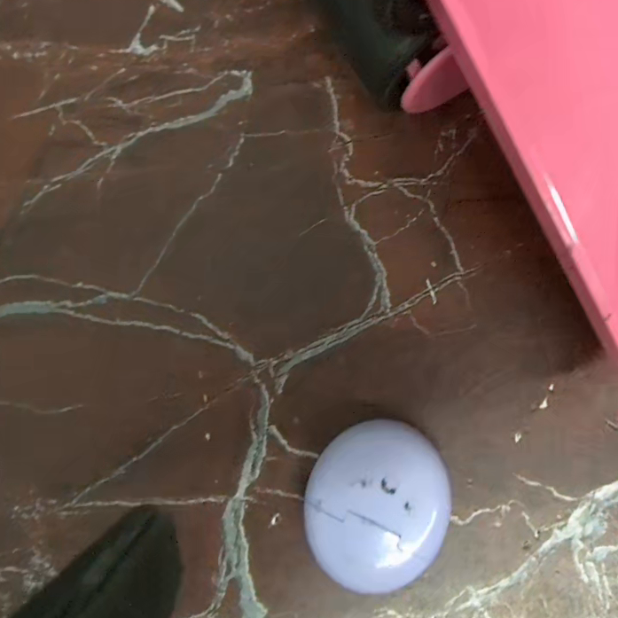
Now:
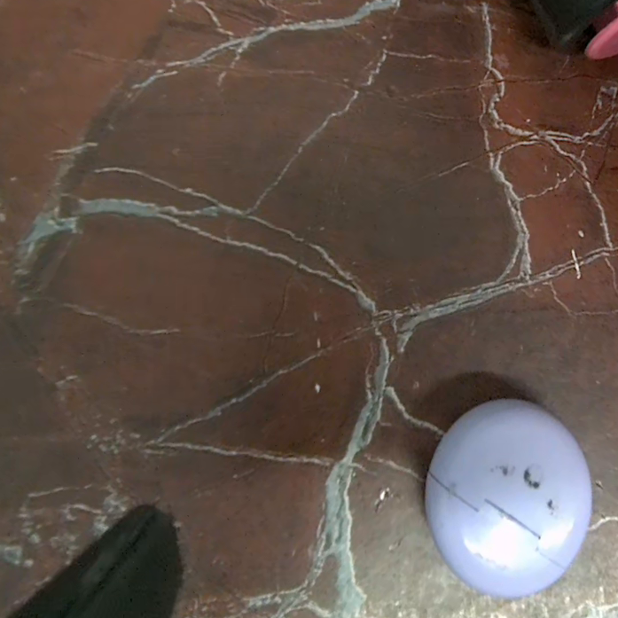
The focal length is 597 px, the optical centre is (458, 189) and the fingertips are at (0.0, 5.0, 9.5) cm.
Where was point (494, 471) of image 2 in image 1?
[354, 484]
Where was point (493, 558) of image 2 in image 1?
[361, 560]
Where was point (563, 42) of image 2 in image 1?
[382, 103]
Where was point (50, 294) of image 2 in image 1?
out of view
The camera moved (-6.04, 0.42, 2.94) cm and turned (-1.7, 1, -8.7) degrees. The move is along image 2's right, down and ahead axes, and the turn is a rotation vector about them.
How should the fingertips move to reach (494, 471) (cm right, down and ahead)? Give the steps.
Match in image 1: (354, 484)
Lens distortion: small
Without the rotation = (354, 484) rotated by (1.7, -1, 8.7) degrees = (303, 444)
Disparity in x = 303 − 494 = -191 px
Pixels from centre = 303 − 458 = -155 px
Depth = (focal length × move right − pixels from centre × move ahead) / disparity = (597 × (-6.04) − (-155) × 2.94) / (-191) = (-3605.88 − (-455.7)) / (-191) = -3150.18 / (-191) = 16.5 cm
Right of the camera ≈ 1.0 cm
Down from the camera ≈ 7.3 cm
From the fingertips = (right, down, depth) − fingertips = (1.0, 7.3, 16.5) − (0.0, 5.0, 9.5) = (1.0, 2.3, 7.0) cm
Between the fingers? no
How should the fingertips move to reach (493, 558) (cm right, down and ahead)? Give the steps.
Match in image 1: (361, 560)
Lens distortion: small
Without the rotation = (361, 560) rotated by (1.7, -1, 8.7) degrees = (299, 518)
Disparity in x = 299 − 493 = -194 px
Pixels from centre = 299 − 458 = -159 px
Depth = (focal length × move right − pixels from centre × move ahead) / disparity = (597 × (-6.04) − (-159) × 2.94) / (-194) = (-3605.88 − (-467.46)) / (-194) = -3138.42 / (-194) = 16.2 cm
Right of the camera ≈ 1.0 cm
Down from the camera ≈ 9.4 cm
From the fingertips = (right, down, depth) − fingertips = (1.0, 9.4, 16.2) − (0.0, 5.0, 9.5) = (1.0, 4.4, 6.7) cm
Between the fingers? no
